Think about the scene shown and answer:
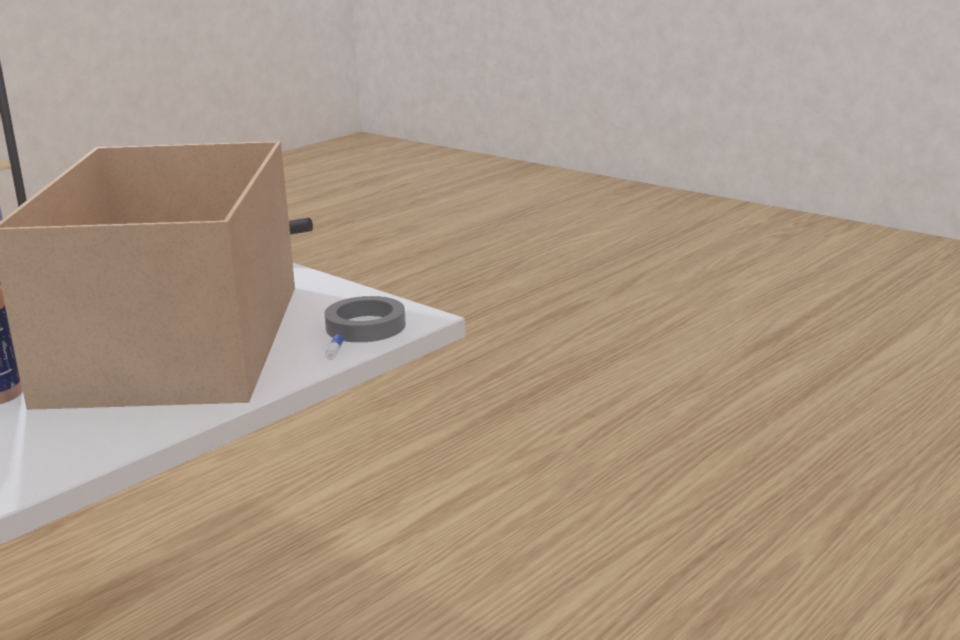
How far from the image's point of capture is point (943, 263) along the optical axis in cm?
400.6

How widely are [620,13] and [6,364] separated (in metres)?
4.023

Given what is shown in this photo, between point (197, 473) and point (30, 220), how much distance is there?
1538mm

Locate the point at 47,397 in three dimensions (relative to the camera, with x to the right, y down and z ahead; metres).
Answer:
(-0.502, 0.090, 1.312)

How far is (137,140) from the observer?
5.212m

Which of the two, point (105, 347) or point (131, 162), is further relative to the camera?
point (131, 162)

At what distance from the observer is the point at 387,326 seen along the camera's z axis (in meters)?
1.476

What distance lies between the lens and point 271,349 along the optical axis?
146.0cm

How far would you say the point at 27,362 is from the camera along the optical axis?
1295 millimetres

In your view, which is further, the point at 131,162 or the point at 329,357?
the point at 131,162

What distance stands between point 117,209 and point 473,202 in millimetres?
3337

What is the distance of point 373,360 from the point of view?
142.9cm

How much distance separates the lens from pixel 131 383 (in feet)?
4.285

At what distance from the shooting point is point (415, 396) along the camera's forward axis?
10.311 feet

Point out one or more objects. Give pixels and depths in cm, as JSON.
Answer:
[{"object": "battery", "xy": [334, 347], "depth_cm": 142.6}]

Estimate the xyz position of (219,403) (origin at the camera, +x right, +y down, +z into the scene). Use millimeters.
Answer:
(-304, 97, 1317)

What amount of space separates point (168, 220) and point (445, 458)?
1.336 m

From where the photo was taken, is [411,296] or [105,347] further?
[411,296]
